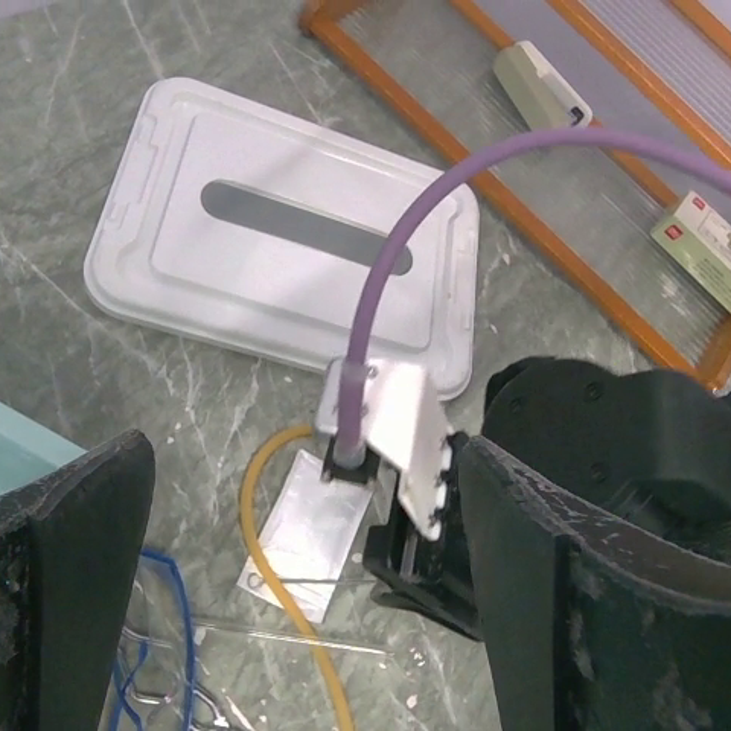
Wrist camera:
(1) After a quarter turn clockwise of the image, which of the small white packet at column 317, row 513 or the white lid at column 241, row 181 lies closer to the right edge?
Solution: The white lid.
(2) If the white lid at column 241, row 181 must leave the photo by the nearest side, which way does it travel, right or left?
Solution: Left.
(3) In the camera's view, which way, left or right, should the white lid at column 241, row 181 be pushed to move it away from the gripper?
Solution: Left.
